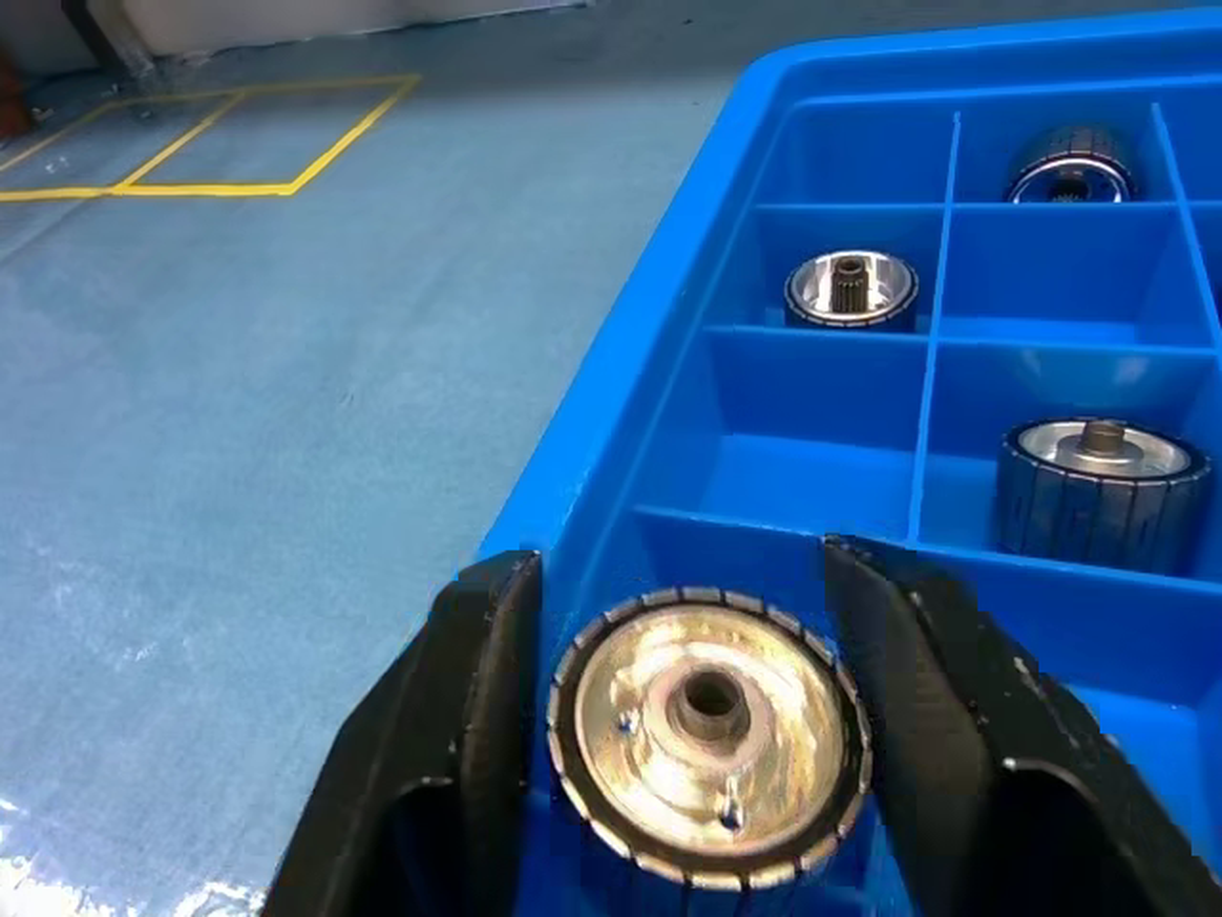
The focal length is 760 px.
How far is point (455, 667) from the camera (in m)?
0.074
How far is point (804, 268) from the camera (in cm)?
20.5
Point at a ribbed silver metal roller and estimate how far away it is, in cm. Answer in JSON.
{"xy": [707, 759], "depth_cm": 9.0}
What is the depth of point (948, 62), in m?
0.210
